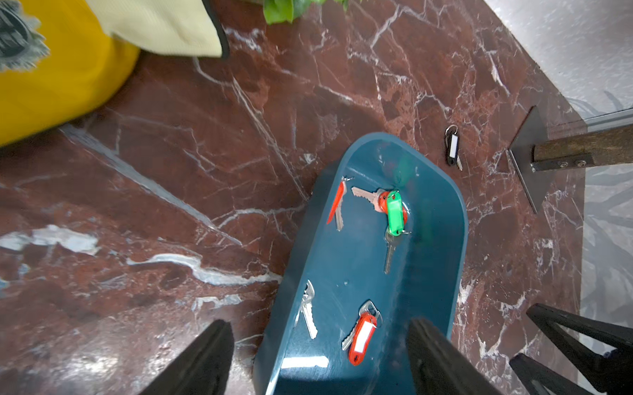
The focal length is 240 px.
Q1. How far from the camera would you say the surface at (268,338) is?
A1. 0.18 metres.

Q2. How far from the surface at (493,128) is the surface at (392,22)?
A2. 0.25 metres.

Q3. What's the camera's distance to the surface at (493,128)?
A3. 0.39 metres.

Q4. Which is the closer of the two, the surface at (557,340) or the surface at (392,22)?
A4. The surface at (557,340).

